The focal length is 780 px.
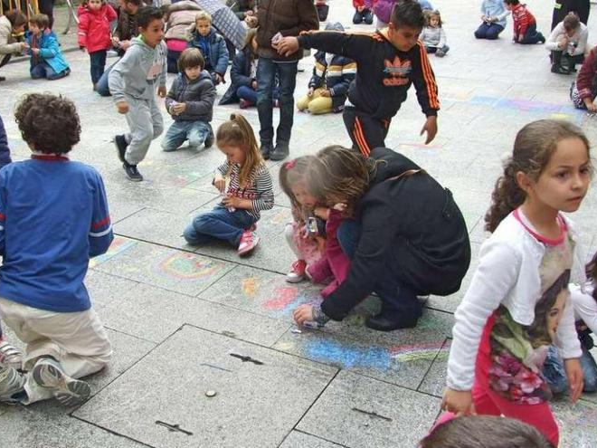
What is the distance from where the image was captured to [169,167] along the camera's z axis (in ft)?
22.5

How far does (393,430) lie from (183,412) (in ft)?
2.99

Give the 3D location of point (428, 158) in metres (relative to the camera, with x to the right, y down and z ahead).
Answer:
(1.18, -0.59, 7.14)

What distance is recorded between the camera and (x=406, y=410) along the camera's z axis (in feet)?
11.4

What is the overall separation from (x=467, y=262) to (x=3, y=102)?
699 centimetres

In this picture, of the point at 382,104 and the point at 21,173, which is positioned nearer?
the point at 21,173

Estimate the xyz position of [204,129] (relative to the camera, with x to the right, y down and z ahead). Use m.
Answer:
(-0.89, -0.90, 7.39)

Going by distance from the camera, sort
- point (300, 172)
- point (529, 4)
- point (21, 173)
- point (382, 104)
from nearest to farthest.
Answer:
point (21, 173), point (300, 172), point (382, 104), point (529, 4)

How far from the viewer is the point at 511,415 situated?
2625 millimetres

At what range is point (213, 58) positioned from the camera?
10.1 metres

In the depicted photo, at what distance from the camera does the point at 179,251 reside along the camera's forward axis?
201 inches

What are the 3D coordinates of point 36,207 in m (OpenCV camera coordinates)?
(-1.11, -0.07, 3.28)

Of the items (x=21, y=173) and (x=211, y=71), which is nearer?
(x=21, y=173)

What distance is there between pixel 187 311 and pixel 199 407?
0.94 meters

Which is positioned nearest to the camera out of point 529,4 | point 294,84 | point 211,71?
point 294,84

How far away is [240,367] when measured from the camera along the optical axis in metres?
3.76

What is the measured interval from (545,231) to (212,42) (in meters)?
8.07

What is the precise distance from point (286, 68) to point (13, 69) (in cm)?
589

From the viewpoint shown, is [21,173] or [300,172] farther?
[300,172]

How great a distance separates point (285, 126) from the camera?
7.26 meters

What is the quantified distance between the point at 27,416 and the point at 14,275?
2.03 ft

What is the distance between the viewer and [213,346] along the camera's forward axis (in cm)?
394

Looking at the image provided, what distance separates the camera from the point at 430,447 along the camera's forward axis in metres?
1.41
